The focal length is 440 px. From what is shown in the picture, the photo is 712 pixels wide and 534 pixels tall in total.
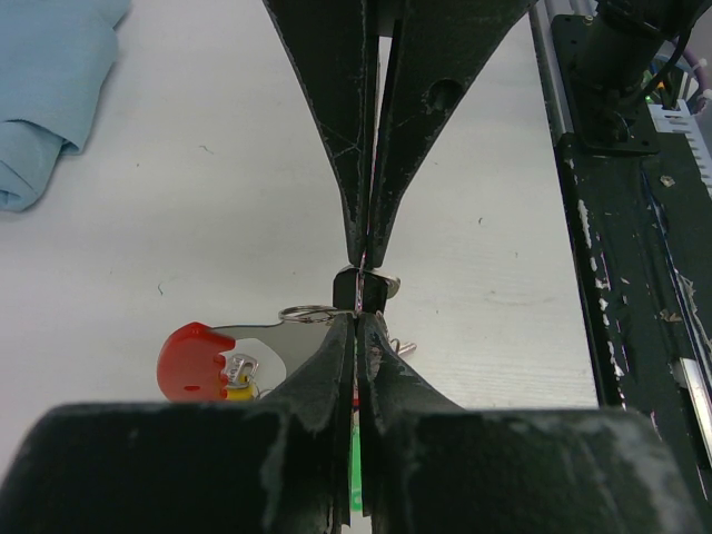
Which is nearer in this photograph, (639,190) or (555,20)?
(639,190)

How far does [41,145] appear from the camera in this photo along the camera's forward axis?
33.9cm

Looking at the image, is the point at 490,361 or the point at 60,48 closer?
the point at 490,361

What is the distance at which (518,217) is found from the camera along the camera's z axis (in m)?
0.352

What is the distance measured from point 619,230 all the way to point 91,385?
400 mm

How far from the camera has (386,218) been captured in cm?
13.4

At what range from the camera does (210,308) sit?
0.997 feet

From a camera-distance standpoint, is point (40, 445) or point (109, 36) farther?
point (109, 36)

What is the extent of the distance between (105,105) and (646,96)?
0.512 metres

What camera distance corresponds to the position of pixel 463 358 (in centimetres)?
29.2

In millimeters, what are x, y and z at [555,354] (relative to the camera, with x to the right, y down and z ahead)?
(132, 61, 296)

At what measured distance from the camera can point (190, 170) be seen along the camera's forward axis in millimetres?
364

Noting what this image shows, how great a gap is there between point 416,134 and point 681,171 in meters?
0.382

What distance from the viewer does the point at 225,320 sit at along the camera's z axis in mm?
300

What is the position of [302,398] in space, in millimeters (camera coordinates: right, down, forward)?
(-11, 24, 79)

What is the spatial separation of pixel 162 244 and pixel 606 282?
33.6 centimetres

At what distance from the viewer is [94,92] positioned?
14.87 inches
